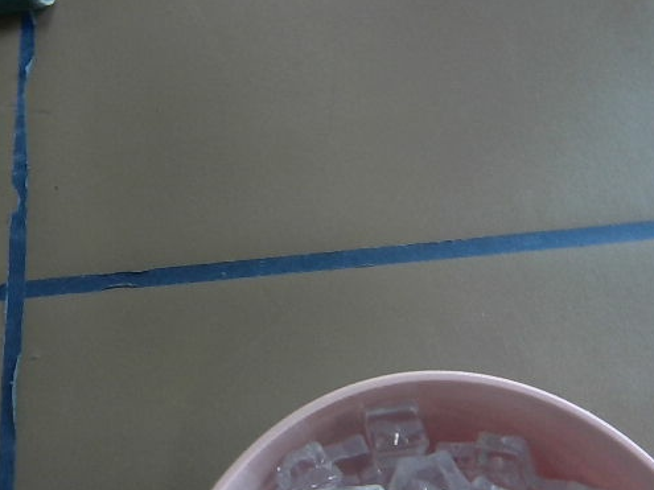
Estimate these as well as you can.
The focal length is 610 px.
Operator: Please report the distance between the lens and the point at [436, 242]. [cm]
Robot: Roughly 34.0 centimetres.
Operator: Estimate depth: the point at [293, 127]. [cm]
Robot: Roughly 35.6 centimetres.
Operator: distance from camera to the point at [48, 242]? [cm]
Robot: Roughly 33.6 centimetres.
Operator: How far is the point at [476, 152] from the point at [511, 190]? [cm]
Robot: Roughly 3.0 centimetres.
